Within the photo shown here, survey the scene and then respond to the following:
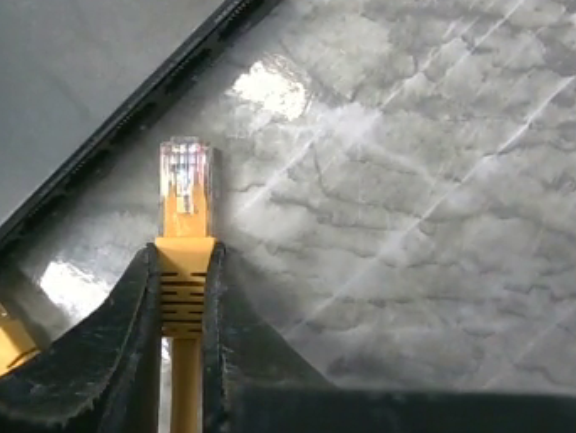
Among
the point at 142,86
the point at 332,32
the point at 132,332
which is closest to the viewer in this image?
the point at 132,332

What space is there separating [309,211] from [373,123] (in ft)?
0.079

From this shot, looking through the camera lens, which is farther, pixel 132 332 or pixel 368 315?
pixel 368 315

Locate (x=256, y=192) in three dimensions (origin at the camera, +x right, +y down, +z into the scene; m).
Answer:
(-0.007, -0.005, 0.151)

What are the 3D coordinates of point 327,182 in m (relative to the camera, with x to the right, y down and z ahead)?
(0.009, -0.008, 0.150)

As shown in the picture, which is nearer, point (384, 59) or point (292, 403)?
point (292, 403)

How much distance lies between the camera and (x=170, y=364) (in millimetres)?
104

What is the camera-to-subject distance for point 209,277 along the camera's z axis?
4.93 inches

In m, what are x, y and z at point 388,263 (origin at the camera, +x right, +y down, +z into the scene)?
(0.022, 0.010, 0.149)

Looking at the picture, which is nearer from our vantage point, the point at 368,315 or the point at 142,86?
the point at 142,86

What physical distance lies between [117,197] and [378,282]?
6.3cm

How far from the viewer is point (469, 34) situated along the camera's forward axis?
147 mm

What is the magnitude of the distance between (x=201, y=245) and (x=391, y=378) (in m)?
0.051

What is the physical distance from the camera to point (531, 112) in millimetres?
146

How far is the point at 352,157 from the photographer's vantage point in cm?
15.0

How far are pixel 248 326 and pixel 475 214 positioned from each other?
0.223 ft

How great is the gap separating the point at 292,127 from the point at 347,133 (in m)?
0.012

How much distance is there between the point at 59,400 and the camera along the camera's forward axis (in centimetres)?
7.1

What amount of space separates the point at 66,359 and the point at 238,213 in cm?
7.2

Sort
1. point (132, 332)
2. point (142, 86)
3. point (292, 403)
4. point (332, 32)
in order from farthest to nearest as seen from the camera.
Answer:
point (332, 32) > point (142, 86) > point (132, 332) > point (292, 403)

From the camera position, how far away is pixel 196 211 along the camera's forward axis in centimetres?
14.2

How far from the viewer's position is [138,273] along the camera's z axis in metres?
0.125

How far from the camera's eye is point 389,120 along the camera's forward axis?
14.9 cm
